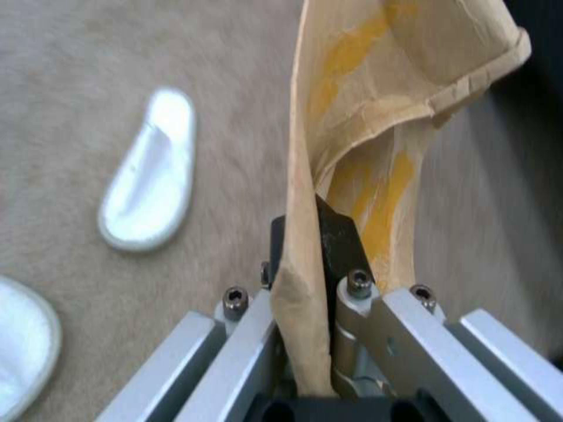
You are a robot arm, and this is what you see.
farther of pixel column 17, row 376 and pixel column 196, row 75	Pixel column 196, row 75.
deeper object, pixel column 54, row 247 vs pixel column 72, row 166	Pixel column 72, row 166.
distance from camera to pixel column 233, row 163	20.5 inches.
